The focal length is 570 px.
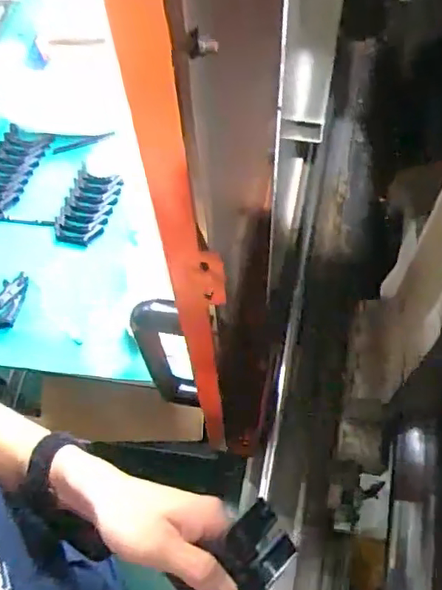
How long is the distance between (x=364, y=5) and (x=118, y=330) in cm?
60.1

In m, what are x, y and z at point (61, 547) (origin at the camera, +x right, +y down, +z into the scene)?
(-0.127, 0.202, 0.462)

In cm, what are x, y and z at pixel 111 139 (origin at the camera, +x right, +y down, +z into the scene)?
(-21.0, -29.8, 111.0)

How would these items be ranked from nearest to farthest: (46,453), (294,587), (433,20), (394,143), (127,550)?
(127,550), (46,453), (294,587), (433,20), (394,143)

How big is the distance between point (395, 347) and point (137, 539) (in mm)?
303

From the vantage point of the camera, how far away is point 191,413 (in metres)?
0.908

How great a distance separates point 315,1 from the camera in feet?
1.615

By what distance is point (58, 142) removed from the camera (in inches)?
43.89

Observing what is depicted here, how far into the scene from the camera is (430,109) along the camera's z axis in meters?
0.789

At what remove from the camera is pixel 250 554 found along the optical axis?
378 mm

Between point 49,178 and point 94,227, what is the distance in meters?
0.143

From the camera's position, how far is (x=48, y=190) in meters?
1.074

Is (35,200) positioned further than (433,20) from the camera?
Yes

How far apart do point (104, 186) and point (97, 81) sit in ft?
0.753

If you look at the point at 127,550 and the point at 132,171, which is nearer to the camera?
the point at 127,550

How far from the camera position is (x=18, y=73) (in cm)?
115.0

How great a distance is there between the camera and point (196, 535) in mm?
383

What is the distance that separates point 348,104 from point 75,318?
548 mm

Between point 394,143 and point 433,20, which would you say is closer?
point 433,20

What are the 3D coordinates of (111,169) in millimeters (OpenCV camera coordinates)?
(-204, -235, 1080)

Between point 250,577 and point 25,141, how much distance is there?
967 mm

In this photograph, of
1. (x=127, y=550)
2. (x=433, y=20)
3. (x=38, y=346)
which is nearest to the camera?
(x=127, y=550)

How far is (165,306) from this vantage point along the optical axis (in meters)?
0.433
